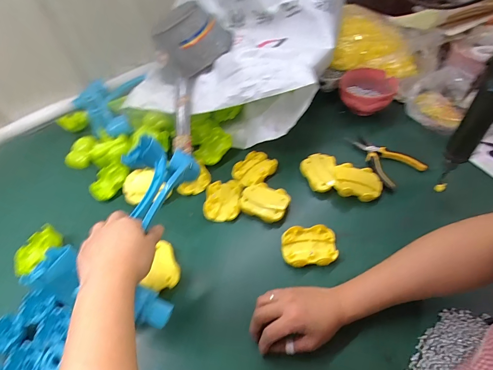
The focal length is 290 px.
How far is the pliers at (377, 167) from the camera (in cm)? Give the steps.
Edges: (347, 139), (427, 168)
True span across the line of sight ≈ 17.2 cm
Apparent span = √((427 − 347)² + (168 − 139)²) = 85 px
Depth = focal length × true span / apparent span = 290 × 17.2 / 85 = 58.7 cm
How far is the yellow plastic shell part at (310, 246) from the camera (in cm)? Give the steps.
Edges: (281, 250), (338, 250)
True span across the line of sight ≈ 9.5 cm
Apparent span = 338 − 281 = 57 px
Depth = focal length × true span / apparent span = 290 × 9.5 / 57 = 48.3 cm
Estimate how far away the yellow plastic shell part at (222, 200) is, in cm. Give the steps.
Edges: (220, 181), (220, 222)
True span across the line of sight ≈ 7.9 cm
Apparent span = 222 − 181 = 41 px
Depth = focal length × true span / apparent span = 290 × 7.9 / 41 = 55.9 cm
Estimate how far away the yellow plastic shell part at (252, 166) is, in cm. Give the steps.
Edges: (243, 185), (276, 159)
True span across the line of sight ≈ 8.7 cm
Apparent span = √((276 − 243)² + (185 − 159)²) = 42 px
Depth = focal length × true span / apparent span = 290 × 8.7 / 42 = 60.1 cm
